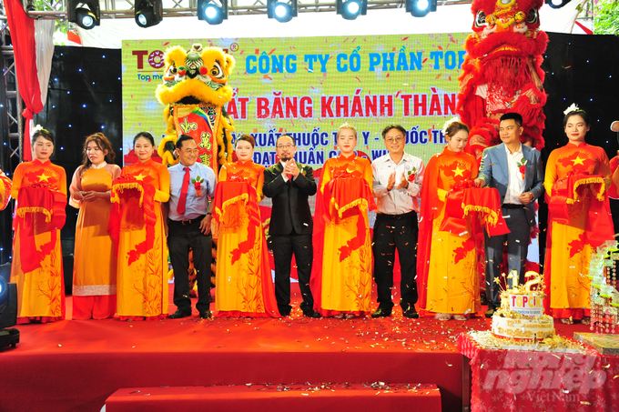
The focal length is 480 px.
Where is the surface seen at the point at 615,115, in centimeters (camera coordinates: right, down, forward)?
(368, -109, 578)

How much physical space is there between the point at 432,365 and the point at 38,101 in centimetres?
505

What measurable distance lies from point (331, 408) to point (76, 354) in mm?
1554

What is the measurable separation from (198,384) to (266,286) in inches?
46.8

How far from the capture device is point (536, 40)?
4.30 metres

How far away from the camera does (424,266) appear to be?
3842mm

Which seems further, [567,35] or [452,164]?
[567,35]

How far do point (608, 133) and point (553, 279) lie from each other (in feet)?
10.1

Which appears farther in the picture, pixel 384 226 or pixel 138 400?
pixel 384 226

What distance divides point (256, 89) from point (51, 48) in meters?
2.42

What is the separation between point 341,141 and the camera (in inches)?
153

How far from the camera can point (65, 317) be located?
4074 mm

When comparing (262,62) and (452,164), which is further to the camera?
(262,62)

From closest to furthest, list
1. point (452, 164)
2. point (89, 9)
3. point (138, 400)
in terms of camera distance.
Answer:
point (138, 400) < point (452, 164) < point (89, 9)

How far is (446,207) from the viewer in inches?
148

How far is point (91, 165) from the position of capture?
166 inches

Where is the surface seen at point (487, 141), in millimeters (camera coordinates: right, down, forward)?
(1602, -582, 4332)

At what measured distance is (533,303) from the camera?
2.61m

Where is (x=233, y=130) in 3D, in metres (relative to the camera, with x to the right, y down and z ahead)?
(-0.81, -0.81, 5.15)

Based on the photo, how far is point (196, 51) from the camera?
491 cm

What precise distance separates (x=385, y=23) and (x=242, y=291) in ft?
13.3

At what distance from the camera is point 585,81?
576cm

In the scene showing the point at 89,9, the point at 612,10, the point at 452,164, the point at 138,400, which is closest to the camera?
the point at 138,400
